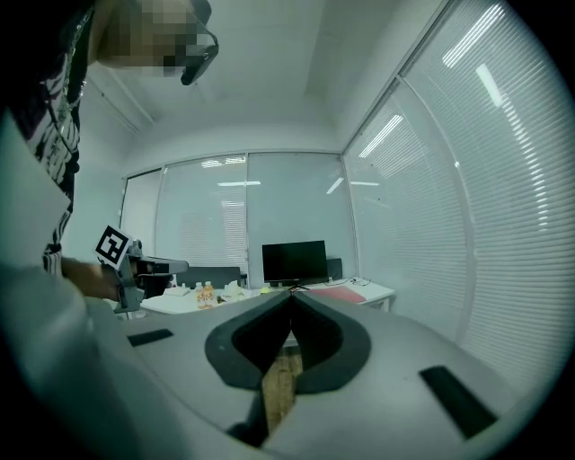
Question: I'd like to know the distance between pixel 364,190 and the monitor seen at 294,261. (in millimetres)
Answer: 1043 mm

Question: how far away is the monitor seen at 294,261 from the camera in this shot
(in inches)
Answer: 50.6 in

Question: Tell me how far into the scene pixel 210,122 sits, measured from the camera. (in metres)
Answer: 1.617 m

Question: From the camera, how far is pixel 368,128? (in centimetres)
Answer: 107.7 cm

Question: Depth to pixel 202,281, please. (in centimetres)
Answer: 129.3 cm

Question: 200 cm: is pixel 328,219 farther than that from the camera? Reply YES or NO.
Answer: NO

